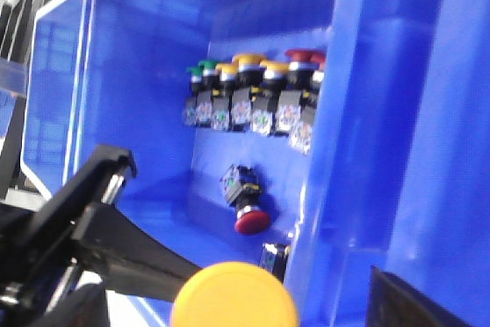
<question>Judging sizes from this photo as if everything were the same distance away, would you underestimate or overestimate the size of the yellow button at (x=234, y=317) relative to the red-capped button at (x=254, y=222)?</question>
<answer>overestimate</answer>
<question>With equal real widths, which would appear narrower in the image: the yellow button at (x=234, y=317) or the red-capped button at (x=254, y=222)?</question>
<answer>the red-capped button</answer>
